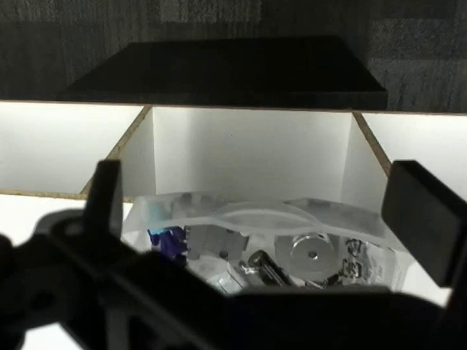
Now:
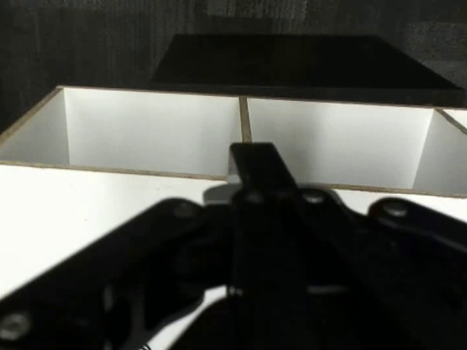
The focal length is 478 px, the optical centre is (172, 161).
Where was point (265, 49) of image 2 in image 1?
[207, 55]
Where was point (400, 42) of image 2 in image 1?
[364, 42]
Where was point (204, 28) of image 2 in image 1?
[159, 35]
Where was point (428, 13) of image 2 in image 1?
[391, 9]
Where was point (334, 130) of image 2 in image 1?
[235, 139]
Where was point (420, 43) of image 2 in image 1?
[385, 42]
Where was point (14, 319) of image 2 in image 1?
on the gripper
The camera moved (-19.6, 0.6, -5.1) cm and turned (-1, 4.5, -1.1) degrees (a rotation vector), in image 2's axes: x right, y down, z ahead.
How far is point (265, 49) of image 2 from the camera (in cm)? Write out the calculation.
Match in image 1: (207, 55)
Lens distortion: small
Corrected for the turn = (207, 55) rotated by (1, -4.5, 1.1) degrees = (172, 47)
Shift in x = 172 - 265 = -93 px
Pixels from centre = 172 - 172 = 0 px
Depth = (focal length * move right - pixels from centre * move ahead) / shift = (478 * (-19.6) - 0 * (-5.1)) / (-93) = (-9368.8 - 0) / (-93) = -9368.8 / (-93) = 100.7 cm
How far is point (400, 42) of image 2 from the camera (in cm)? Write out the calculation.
Match in image 1: (364, 42)
Lens distortion: small
Corrected for the turn = (364, 42) rotated by (1, -4.5, 1.1) degrees = (325, 40)
Shift in x = 325 - 400 = -75 px
Pixels from centre = 325 - 172 = 153 px
Depth = (focal length * move right - pixels from centre * move ahead) / shift = (478 * (-19.6) - 153 * (-5.1)) / (-75) = (-9368.8 - (-780.3)) / (-75) = -8588.5 / (-75) = 114.5 cm
